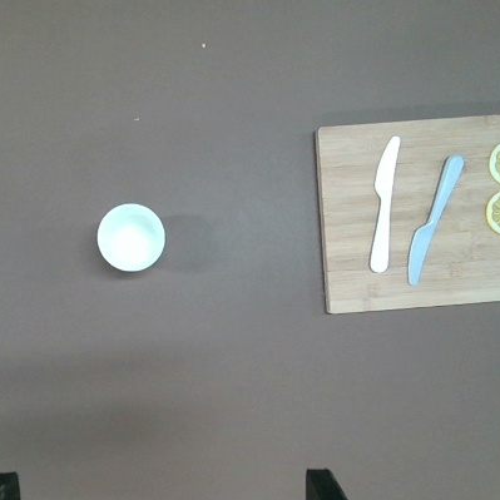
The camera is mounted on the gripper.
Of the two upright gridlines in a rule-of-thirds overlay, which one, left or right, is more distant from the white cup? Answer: right
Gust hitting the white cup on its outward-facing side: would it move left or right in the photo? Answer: right
